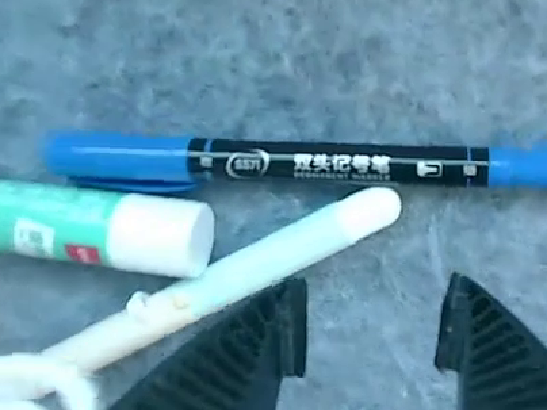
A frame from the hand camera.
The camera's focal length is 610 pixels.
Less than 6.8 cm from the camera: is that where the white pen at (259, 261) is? nope
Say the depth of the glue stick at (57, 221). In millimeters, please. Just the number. 165
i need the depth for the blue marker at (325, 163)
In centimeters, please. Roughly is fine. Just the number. 15
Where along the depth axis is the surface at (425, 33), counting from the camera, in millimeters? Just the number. 144
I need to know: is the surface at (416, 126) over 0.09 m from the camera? yep
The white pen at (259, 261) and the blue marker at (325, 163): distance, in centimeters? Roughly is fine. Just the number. 3
